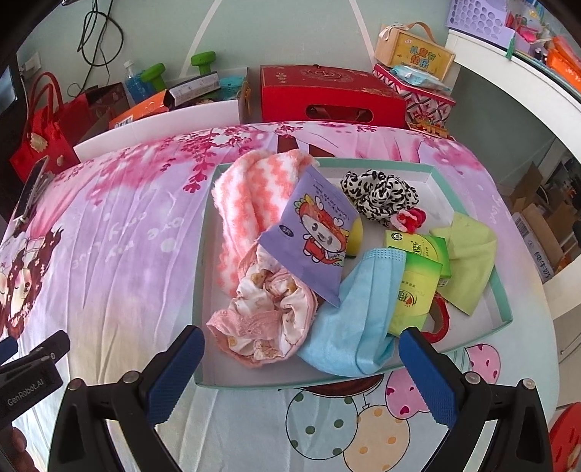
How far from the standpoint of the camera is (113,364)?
0.143 metres

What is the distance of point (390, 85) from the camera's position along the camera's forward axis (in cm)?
48.8

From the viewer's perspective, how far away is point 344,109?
44.1cm

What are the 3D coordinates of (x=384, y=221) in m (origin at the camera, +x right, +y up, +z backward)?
(0.097, 0.016, -0.228)

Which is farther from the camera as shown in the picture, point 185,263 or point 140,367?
point 185,263

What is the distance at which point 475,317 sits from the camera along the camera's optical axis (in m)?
0.174

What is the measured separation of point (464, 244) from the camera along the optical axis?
191mm

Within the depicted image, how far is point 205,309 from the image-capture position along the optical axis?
176 mm

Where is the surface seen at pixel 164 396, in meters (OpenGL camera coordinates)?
(-0.046, -0.055, -0.059)

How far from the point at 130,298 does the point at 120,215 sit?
0.127 m

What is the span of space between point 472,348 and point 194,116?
0.527 m

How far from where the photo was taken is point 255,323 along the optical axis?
0.433 ft

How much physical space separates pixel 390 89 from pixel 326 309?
1.916ft

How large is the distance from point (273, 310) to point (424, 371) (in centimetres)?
9.4

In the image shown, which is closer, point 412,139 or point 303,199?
point 303,199

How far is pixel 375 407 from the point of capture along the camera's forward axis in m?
0.136

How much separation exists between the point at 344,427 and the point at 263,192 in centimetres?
19.1

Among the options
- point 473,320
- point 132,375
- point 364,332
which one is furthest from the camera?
point 473,320

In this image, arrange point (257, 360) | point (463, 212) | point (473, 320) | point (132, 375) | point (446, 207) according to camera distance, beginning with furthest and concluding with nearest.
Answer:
point (446, 207) > point (463, 212) > point (473, 320) > point (257, 360) > point (132, 375)

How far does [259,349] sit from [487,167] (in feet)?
4.543

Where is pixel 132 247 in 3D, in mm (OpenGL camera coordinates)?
(-177, -8, -220)

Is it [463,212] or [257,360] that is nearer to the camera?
[257,360]

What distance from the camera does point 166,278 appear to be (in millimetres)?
199
